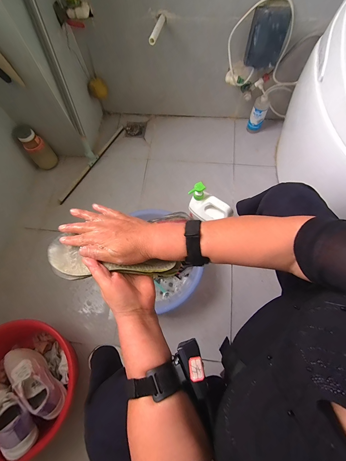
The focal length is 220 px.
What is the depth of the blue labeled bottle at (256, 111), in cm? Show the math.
Endpoints: (265, 94), (250, 132)
Physical span ≈ 18.4 cm
Apparent span = √((265 - 250)² + (132 - 94)²) = 41 px
Distance = focal length × physical span / apparent span = 220 × 18.4 / 41 = 98.7 cm
